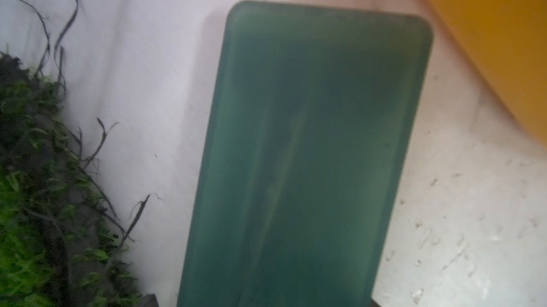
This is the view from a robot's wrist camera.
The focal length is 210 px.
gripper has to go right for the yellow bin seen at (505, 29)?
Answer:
yes
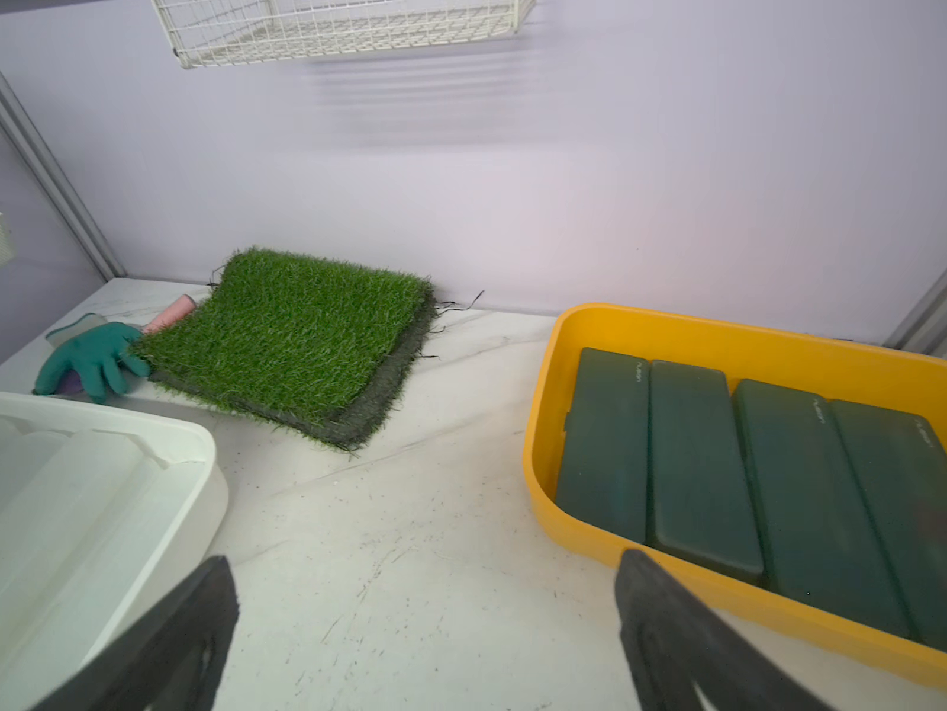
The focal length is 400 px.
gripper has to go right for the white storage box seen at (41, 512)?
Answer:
no
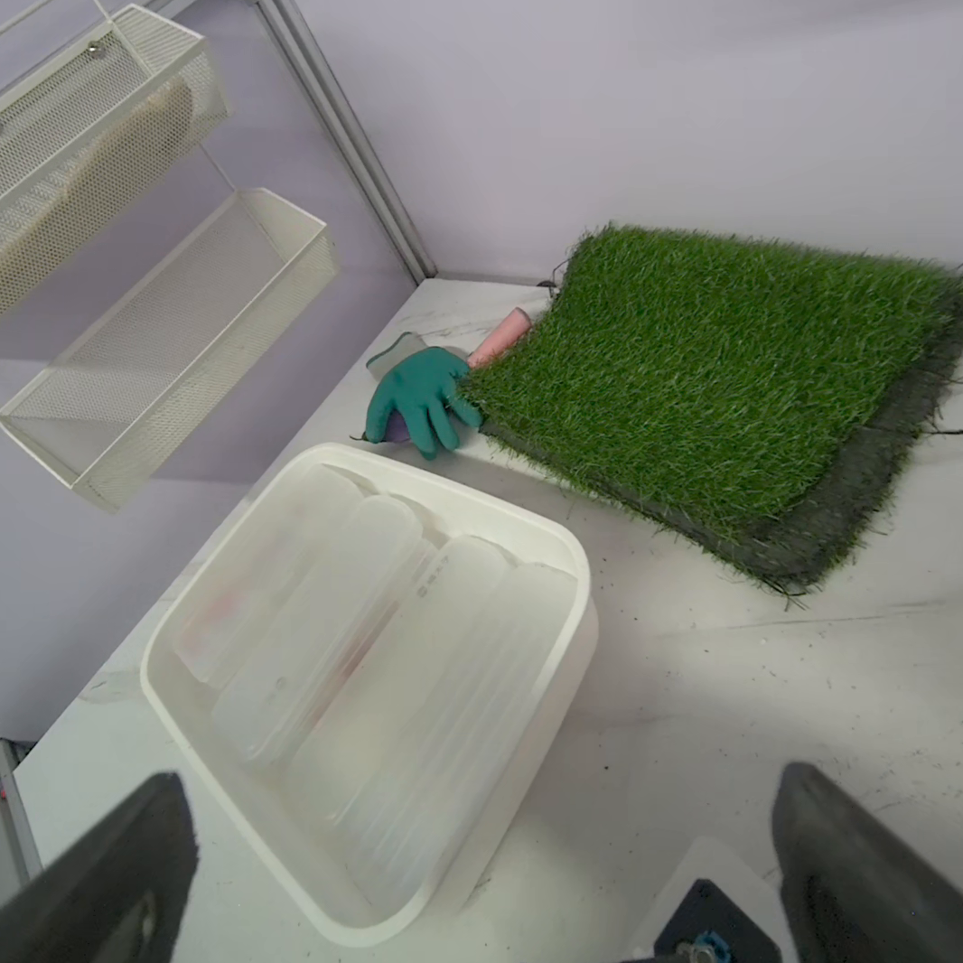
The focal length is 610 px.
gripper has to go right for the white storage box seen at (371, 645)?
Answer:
no
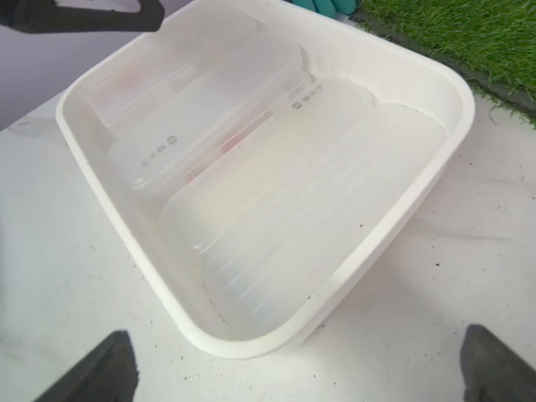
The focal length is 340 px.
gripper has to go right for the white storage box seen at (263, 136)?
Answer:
no
